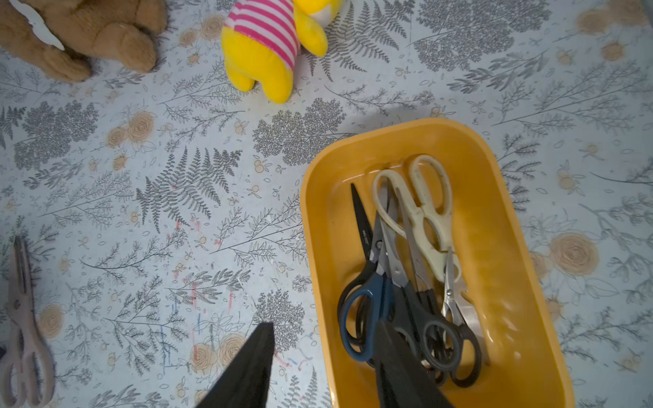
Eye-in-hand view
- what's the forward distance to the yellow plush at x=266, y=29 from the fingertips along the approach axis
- 21.3 cm.
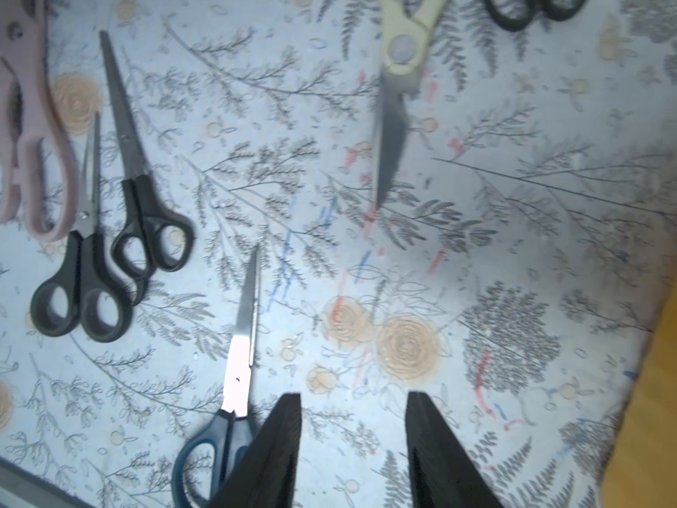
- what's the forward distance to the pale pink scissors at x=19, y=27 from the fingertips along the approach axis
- 16.3 cm.
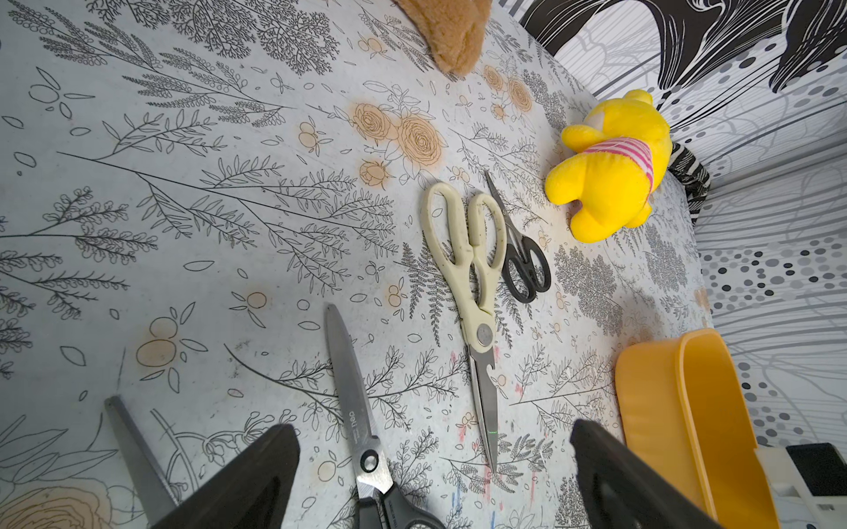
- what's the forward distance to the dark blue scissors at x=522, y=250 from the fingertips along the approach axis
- 18.8 cm.
